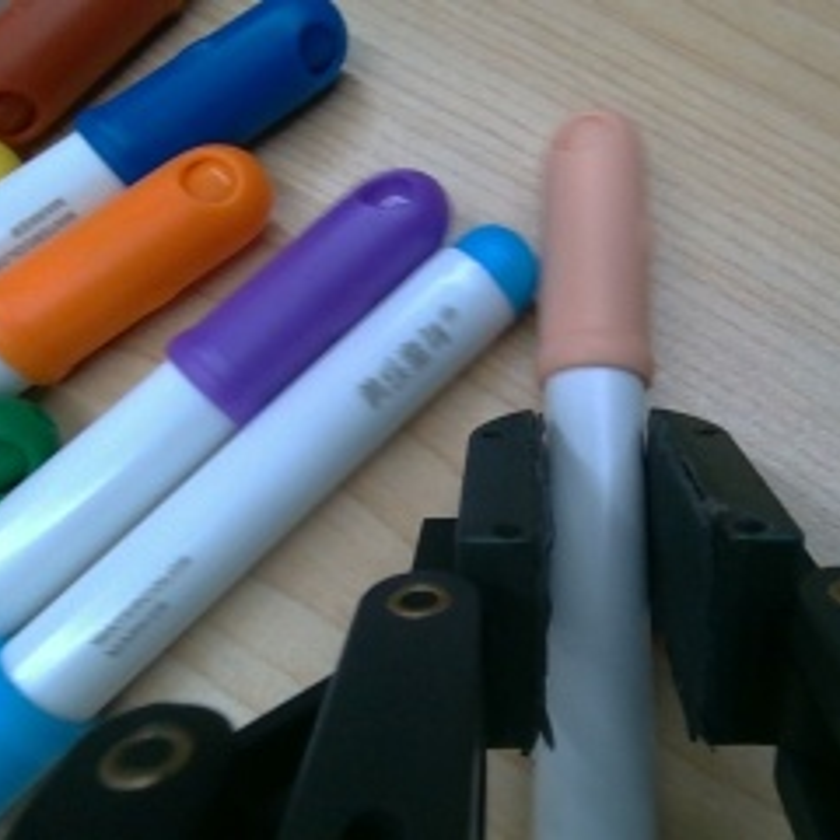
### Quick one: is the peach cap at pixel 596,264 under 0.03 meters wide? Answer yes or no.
yes

